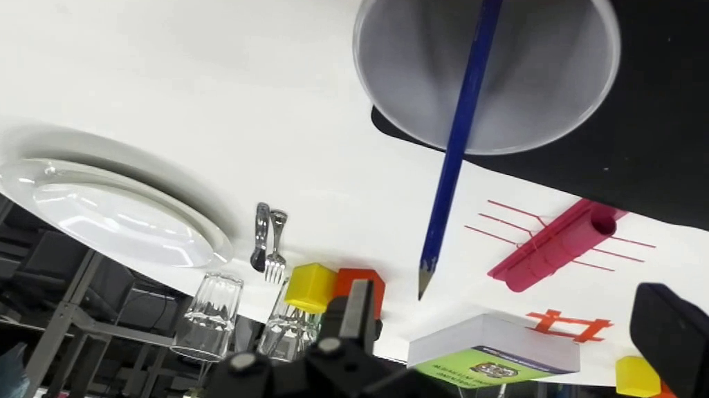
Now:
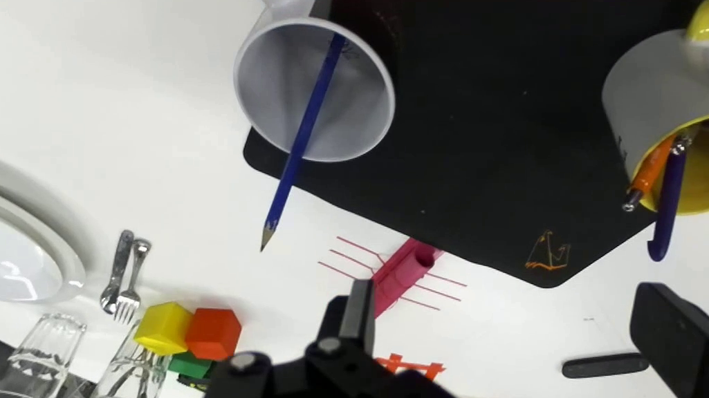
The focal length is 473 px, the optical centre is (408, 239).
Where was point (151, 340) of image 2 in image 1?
[300, 302]
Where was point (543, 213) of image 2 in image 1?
out of view
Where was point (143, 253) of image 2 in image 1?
[281, 223]
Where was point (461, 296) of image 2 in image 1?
[645, 258]
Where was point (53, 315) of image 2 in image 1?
[214, 273]
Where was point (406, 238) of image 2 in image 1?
[577, 199]
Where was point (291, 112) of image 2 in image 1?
[438, 86]
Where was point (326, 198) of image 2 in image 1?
[476, 162]
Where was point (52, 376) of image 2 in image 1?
[222, 328]
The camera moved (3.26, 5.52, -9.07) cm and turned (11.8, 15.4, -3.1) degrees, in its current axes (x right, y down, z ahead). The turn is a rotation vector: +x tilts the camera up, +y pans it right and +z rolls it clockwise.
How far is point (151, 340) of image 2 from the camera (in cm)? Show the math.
In image 1: (300, 302)
Lens distortion: small
Corrected for the turn = (300, 302) rotated by (-11.8, -15.4, 3.1) degrees = (136, 408)
Parallax in y = 408 - 340 = 68 px
Pixels from centre = 408 - 239 = 169 px
Depth = (focal length * move down - pixels from centre * move ahead) / parallax = (473 * 5.52 - 169 * (-9.07)) / 68 = (2610.96 - (-1532.83)) / 68 = 4143.79 / 68 = 60.9 cm
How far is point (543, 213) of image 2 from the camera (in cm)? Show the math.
In image 1: out of view, so can't triangulate
Depth by eye: about 45.8 cm
